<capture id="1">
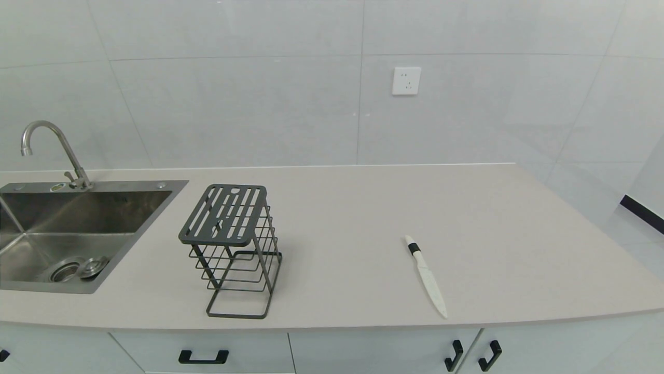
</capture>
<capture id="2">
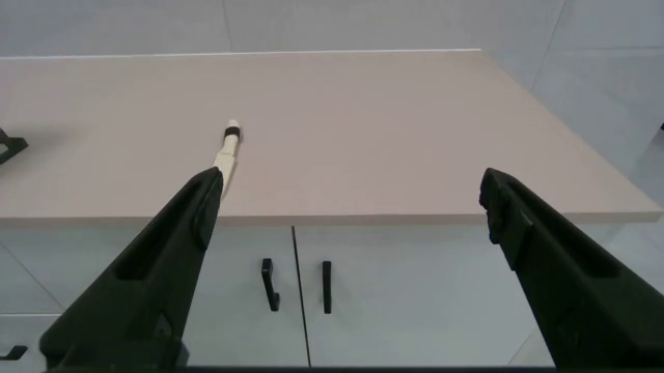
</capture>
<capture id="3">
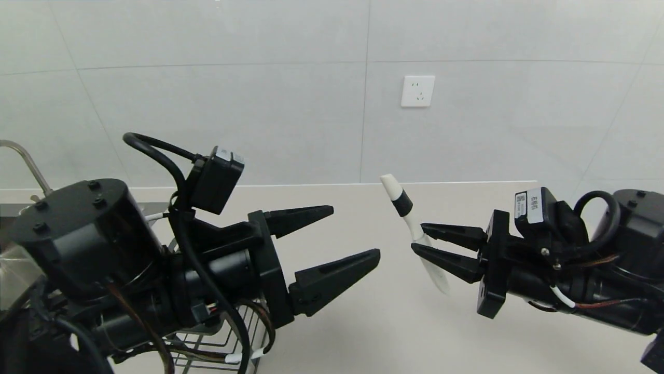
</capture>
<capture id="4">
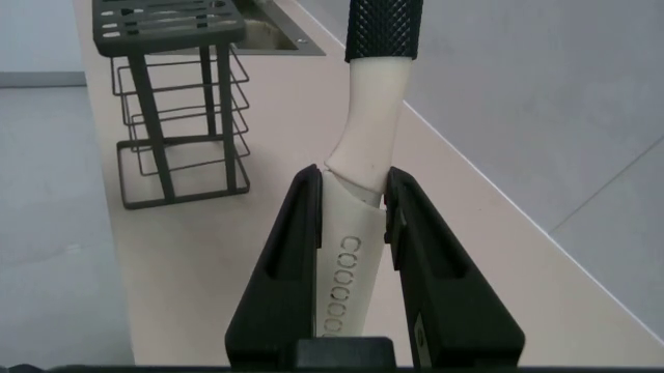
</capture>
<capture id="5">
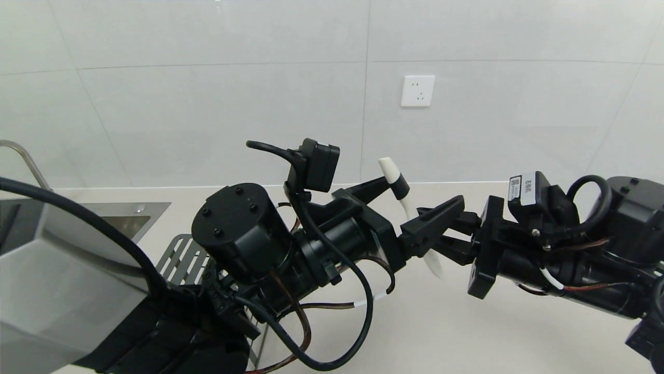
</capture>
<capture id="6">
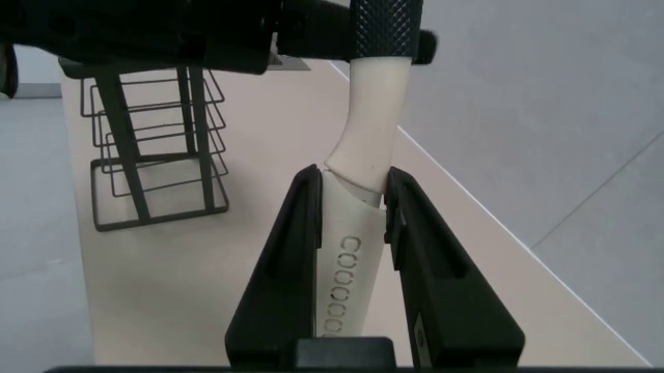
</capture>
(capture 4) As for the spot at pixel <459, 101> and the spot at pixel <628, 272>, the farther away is the spot at pixel <459, 101>.
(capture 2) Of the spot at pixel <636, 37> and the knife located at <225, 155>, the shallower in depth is the knife located at <225, 155>.
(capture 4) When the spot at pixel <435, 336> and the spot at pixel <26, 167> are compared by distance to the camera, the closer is the spot at pixel <435, 336>.
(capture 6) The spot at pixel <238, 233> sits 41.1 cm from the camera.
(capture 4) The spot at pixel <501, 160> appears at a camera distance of 59.2 cm.
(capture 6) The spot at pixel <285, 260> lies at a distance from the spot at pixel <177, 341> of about 29.7 cm.
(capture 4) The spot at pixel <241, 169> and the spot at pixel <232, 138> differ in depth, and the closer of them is the spot at pixel <232, 138>.
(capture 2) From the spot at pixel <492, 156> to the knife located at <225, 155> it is 36.5 cm.
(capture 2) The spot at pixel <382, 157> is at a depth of 46.3 cm.
